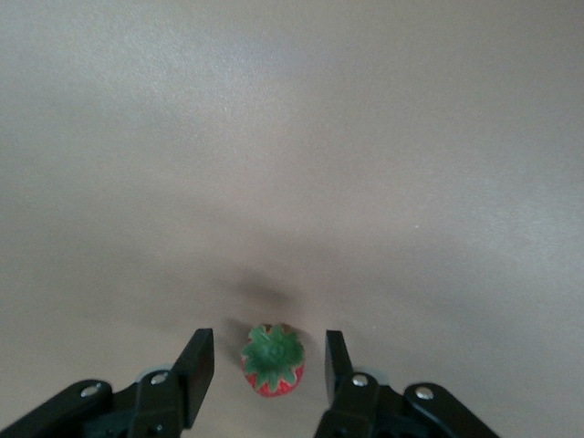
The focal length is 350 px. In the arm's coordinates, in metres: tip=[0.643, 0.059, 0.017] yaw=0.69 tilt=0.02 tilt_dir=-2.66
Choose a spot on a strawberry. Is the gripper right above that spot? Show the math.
Strawberry: at (272, 358)
Spot straight below the gripper: (271, 348)
Error right in the picture ≈ 0.000 m
Error up in the picture ≈ -0.003 m
Picture right, in the arm's axes = (cos(yaw), sin(yaw)) = (cos(0.69), sin(0.69)) = (0.771, 0.637)
Picture up, in the arm's axes = (-sin(yaw), cos(yaw)) = (-0.637, 0.771)
Move = error right × picture right + error up × picture up = 0.000 × (0.771, 0.637) + (-0.003) × (-0.637, 0.771) = (0.002, -0.002) m
Target = tip + move = (0.643, 0.059) + (0.002, -0.002) = (0.645, 0.057) m
Length of the move = √(0.002² + (-0.002)²) = 0.003 m
Lined up (within 0.02 m)? 0.003 < 0.02, so yes
